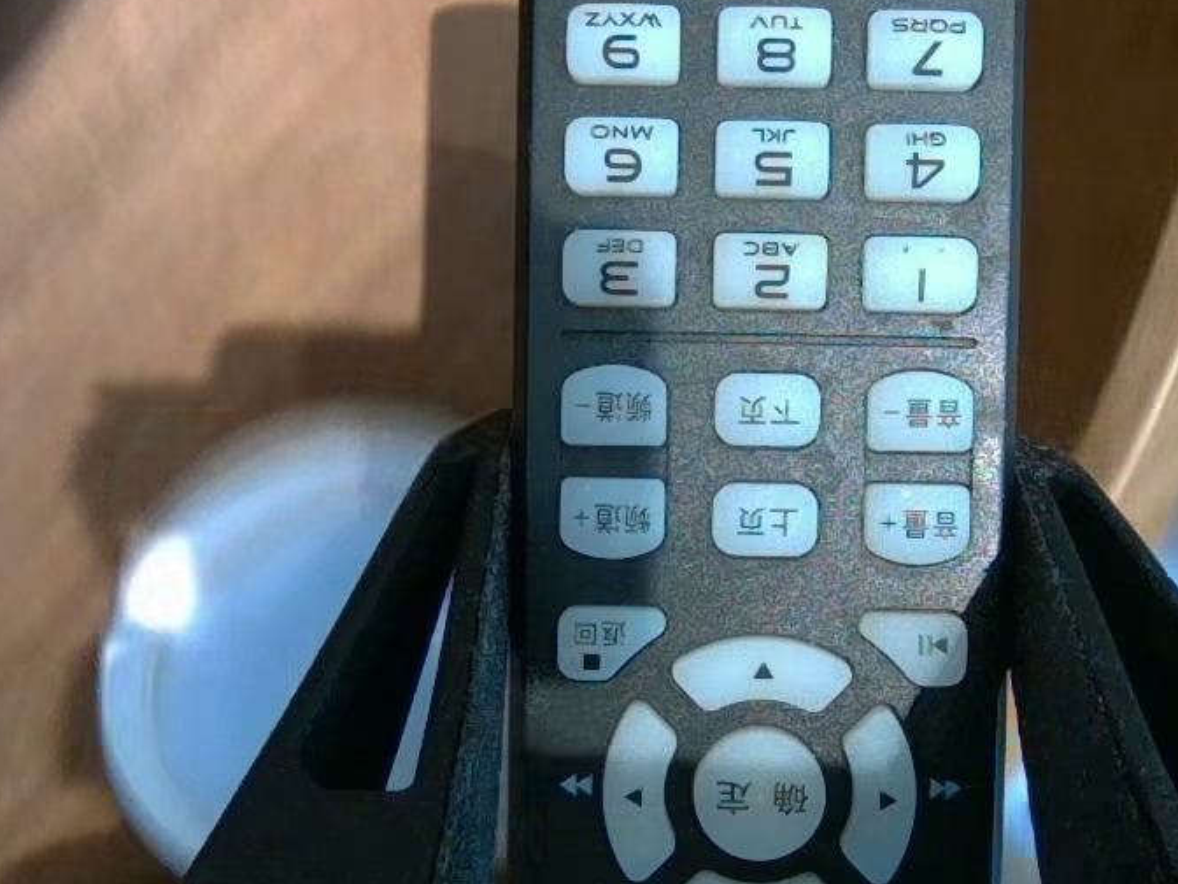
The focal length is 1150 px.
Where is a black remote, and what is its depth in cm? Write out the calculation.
Position in the image: (766, 374)
Endpoints: (520, 469), (1004, 477)
Apparent span = sqrt((1004 - 520)^2 + (477 - 469)^2) = 484 px
Real span ≈ 3.6 cm
Distance = focal length * real span / apparent span = 1150 * 3.6 / 484 = 8.6 cm
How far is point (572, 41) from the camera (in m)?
0.085
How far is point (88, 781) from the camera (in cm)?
22.1
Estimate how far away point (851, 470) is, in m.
0.086
